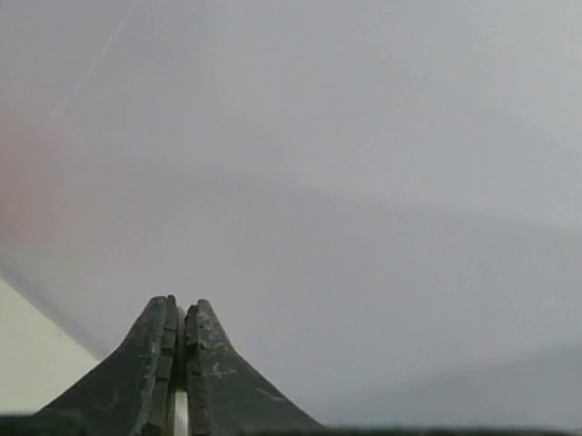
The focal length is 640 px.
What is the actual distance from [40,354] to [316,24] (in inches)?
22.63

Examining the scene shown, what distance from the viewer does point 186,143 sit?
0.836 meters

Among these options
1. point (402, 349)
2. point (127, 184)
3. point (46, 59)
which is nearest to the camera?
point (46, 59)

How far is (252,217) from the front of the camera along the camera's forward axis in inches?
35.19

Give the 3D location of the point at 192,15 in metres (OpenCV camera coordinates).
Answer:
(-0.122, -0.246, 0.765)

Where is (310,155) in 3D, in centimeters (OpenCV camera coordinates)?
(2.1, -8.3, 86.3)

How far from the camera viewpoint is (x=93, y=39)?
0.763 m

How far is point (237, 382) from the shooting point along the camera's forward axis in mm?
93

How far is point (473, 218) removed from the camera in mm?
931

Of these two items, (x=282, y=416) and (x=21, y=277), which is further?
(x=21, y=277)

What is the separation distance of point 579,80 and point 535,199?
6.52 inches

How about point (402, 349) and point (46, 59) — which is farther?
point (402, 349)

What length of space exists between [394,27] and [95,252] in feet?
1.652

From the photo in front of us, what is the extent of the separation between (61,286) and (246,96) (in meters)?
0.398

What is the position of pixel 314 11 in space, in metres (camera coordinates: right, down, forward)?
(0.025, -0.249, 0.780)

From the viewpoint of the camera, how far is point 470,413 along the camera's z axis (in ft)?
3.602

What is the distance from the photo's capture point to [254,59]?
2.619 feet

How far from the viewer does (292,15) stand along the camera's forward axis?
2.558 feet

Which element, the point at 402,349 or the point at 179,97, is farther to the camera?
the point at 402,349

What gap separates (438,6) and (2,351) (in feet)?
2.289

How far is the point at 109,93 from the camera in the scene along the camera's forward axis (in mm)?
795

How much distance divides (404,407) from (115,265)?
53.2 centimetres

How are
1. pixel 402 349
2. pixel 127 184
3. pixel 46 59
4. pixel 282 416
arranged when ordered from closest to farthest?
pixel 282 416, pixel 46 59, pixel 127 184, pixel 402 349
